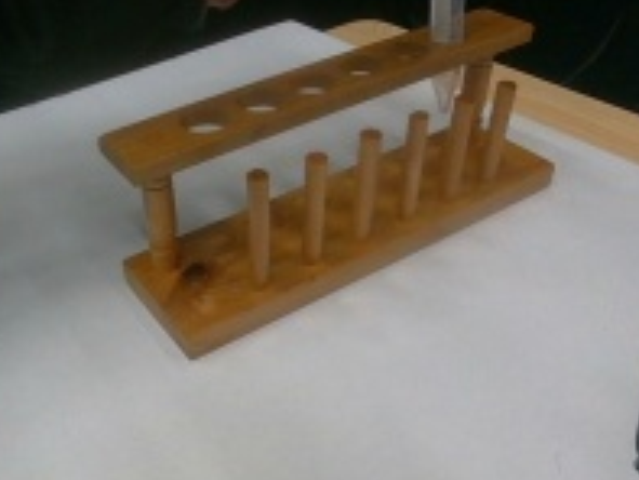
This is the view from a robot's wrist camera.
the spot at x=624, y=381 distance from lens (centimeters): 30.9
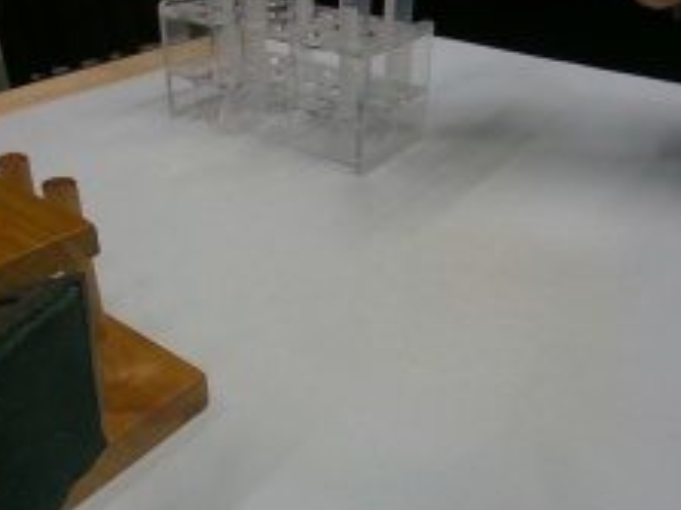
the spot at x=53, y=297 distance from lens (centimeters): 7.9
